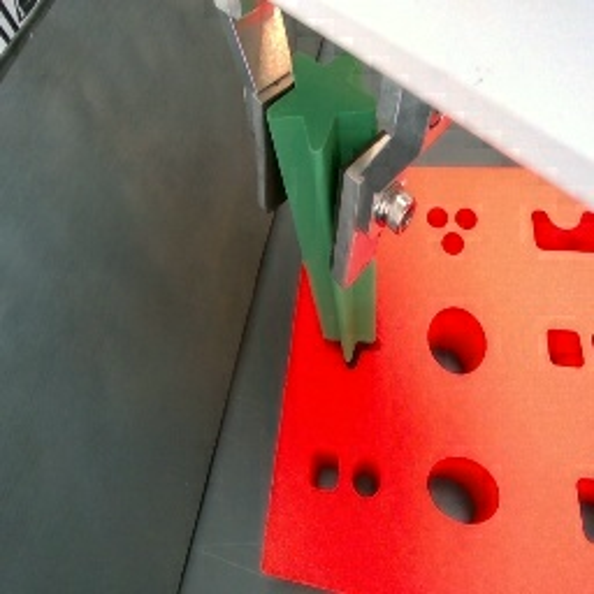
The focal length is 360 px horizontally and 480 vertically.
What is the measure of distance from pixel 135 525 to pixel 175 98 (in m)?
0.249

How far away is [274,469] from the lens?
22.4 centimetres

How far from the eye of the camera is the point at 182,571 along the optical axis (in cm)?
25.3

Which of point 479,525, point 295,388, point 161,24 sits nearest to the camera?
point 479,525

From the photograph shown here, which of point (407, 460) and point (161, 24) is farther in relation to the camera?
point (161, 24)

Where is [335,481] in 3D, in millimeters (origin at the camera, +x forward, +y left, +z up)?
(255, -32, -96)

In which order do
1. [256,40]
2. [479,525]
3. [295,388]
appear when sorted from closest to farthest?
1. [256,40]
2. [479,525]
3. [295,388]

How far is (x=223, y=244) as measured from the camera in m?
0.314

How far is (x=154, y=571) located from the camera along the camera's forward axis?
24.1cm

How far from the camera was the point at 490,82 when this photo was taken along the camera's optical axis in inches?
2.69

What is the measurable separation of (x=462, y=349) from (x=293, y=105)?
0.642 feet

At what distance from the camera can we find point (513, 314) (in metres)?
0.233

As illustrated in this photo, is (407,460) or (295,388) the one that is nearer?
(407,460)

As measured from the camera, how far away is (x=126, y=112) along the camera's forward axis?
279 mm

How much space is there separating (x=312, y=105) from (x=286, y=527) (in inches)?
6.79

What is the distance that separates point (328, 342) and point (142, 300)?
136 mm

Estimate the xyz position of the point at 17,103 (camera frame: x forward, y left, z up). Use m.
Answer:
(0.235, 0.177, 0.096)

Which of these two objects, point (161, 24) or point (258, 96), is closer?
point (258, 96)

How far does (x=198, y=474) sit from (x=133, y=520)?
49mm

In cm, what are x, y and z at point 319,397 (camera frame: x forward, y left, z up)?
(23.6, -1.9, -4.8)

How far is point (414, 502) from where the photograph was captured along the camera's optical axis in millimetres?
204

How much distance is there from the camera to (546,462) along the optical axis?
0.655 feet

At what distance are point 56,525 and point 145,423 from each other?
2.54 inches
